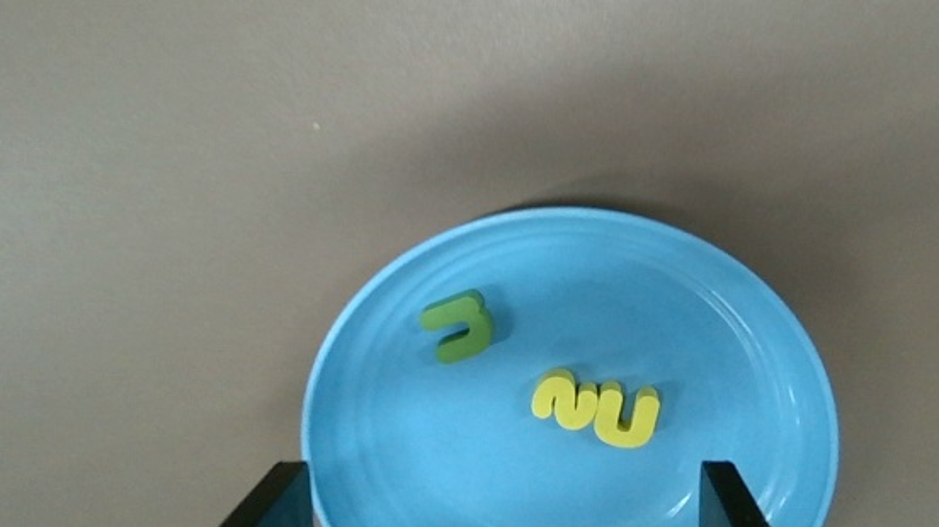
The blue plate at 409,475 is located 0.12 m from the end effector's fingertips.
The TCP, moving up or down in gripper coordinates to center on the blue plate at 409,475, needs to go 0.05 m down.
